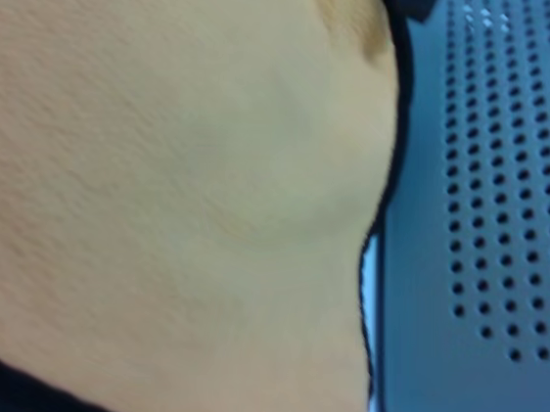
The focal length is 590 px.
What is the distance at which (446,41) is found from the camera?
0.323 m

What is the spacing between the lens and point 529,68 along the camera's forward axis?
0.940ft

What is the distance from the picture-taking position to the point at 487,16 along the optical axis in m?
0.319

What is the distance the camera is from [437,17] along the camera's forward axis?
1.104ft

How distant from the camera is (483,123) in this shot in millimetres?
282

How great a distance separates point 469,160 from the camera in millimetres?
274
